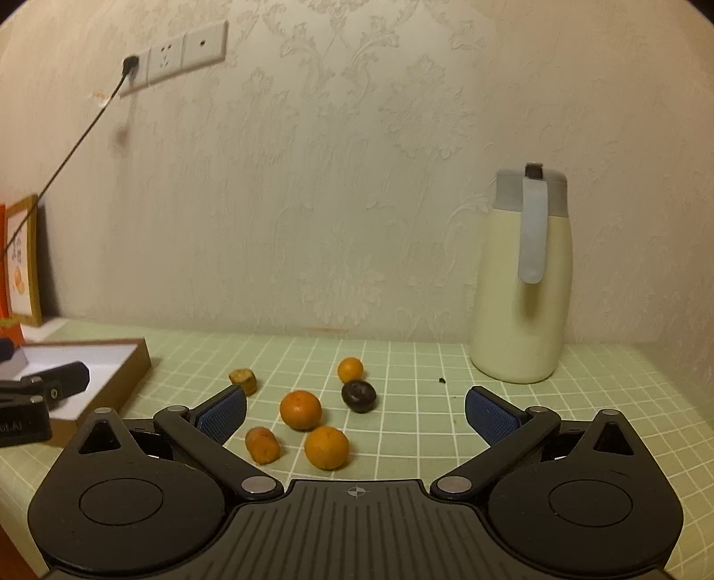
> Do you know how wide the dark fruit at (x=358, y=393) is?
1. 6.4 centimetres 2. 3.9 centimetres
2
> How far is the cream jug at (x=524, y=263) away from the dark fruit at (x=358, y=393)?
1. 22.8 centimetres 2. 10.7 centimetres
1
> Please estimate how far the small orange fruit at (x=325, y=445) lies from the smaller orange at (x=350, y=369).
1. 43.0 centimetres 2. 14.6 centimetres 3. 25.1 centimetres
2
